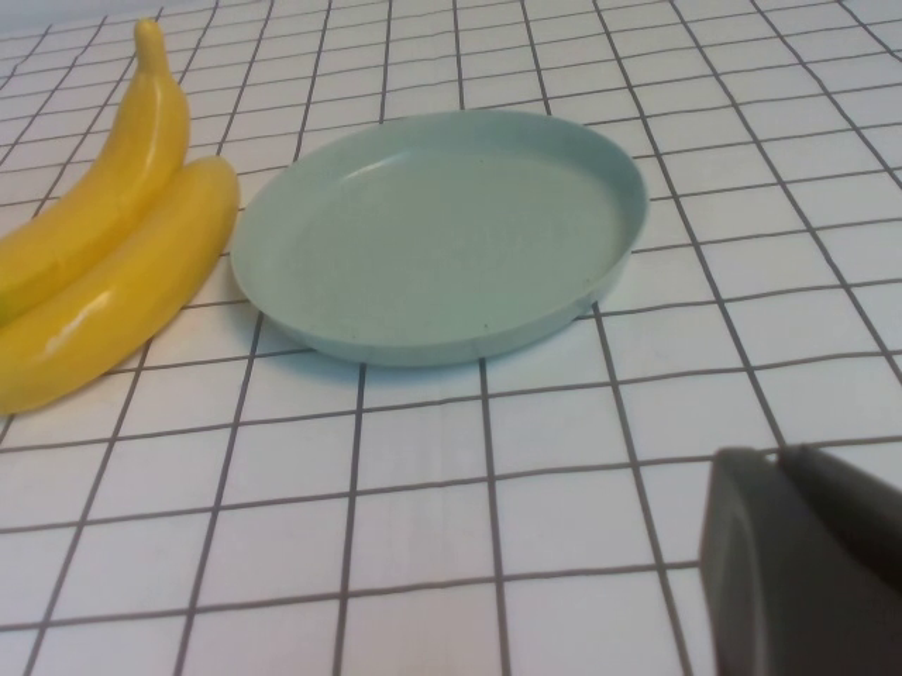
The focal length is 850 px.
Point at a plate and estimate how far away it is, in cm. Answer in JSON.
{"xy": [446, 238], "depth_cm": 40.0}
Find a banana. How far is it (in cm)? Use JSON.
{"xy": [71, 338], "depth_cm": 33.7}
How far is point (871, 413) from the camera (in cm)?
29.3
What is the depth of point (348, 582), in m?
0.268
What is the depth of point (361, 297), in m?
0.374
